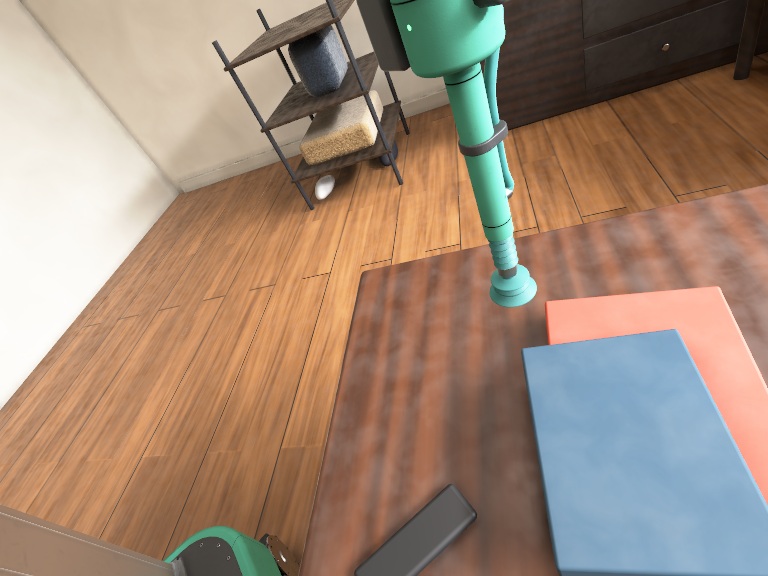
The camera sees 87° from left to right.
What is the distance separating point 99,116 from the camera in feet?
8.89

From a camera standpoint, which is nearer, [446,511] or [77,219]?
[446,511]

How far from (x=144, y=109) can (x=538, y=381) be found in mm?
3224

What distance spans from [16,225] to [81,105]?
0.96 meters

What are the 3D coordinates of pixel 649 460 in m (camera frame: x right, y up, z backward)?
(0.232, -0.151, -0.353)

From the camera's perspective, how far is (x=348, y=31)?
2.30 meters

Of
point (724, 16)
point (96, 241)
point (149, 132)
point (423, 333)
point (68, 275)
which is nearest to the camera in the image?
point (423, 333)

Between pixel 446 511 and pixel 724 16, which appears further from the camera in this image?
pixel 724 16

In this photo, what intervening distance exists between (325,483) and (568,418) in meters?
0.30

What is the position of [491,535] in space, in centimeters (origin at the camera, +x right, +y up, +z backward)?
(10.9, -25.1, -41.0)

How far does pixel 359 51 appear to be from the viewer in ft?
7.78

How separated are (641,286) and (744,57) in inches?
66.58

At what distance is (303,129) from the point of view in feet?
9.01

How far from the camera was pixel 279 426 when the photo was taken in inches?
49.27

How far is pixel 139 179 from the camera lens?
2915 millimetres

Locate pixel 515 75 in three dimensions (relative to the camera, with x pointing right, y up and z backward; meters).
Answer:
(0.589, 0.952, -1.813)

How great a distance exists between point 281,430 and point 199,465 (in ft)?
0.94

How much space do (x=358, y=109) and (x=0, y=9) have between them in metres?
2.13

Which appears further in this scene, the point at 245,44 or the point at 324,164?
the point at 245,44

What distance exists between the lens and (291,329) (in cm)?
155.4

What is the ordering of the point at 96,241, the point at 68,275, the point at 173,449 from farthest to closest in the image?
the point at 96,241
the point at 68,275
the point at 173,449

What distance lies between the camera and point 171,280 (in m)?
2.22

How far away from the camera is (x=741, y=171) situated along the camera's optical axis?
4.199ft
